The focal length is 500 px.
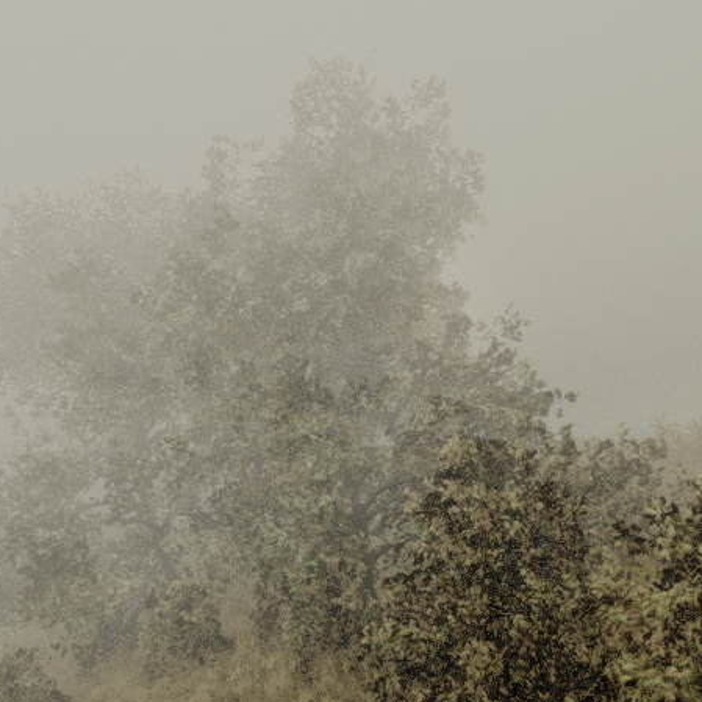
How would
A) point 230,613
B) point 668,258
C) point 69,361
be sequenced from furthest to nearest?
point 668,258
point 230,613
point 69,361

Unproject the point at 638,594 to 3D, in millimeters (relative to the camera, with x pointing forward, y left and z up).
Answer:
(6489, -3543, -2981)

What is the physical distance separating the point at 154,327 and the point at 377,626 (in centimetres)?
875

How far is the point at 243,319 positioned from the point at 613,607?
9801mm

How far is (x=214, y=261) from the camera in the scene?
47.8 ft

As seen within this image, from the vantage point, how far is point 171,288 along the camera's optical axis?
1368 cm

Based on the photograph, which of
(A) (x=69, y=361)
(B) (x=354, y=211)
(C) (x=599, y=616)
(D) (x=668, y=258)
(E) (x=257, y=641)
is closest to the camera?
(C) (x=599, y=616)

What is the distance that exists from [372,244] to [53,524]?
40.8ft

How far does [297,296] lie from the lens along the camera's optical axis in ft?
42.2

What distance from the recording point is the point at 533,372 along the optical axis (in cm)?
1464

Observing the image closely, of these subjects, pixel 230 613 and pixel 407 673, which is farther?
pixel 230 613

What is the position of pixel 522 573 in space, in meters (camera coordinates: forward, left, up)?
(6.96, -2.28, -2.93)

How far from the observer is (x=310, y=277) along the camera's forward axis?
12.2m

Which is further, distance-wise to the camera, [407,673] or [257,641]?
[257,641]

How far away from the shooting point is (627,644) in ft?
23.0

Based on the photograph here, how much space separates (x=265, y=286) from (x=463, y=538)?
29.8ft

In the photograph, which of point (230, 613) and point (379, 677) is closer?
point (379, 677)

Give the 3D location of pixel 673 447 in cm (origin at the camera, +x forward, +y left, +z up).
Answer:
(2124, -1321, -387)

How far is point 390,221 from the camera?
13.3 m

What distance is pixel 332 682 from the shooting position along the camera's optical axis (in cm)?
1116

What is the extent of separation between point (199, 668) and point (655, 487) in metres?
12.7

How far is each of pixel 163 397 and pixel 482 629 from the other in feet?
45.6
